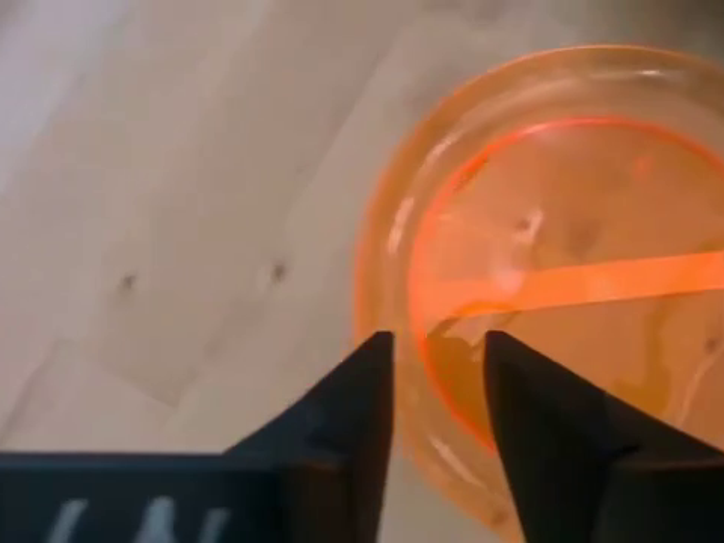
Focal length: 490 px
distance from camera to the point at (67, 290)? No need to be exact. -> 7 inches
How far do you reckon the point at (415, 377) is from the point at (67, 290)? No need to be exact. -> 5 inches
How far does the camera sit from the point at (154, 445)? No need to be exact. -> 6 inches
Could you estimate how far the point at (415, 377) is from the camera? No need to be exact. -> 6 inches
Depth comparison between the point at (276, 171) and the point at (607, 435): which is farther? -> the point at (276, 171)
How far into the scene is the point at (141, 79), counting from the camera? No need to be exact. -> 7 inches
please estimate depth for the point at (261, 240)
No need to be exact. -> 7 inches
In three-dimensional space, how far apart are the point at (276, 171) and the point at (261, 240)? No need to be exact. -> 1 inch
